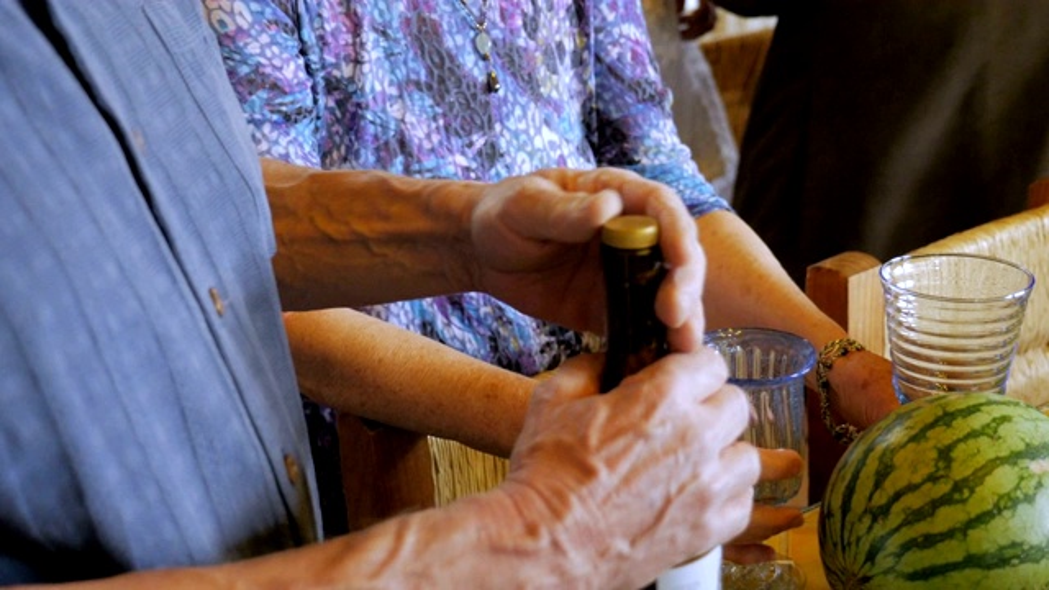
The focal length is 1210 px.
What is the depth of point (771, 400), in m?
0.943
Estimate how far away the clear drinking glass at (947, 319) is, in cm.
98.1
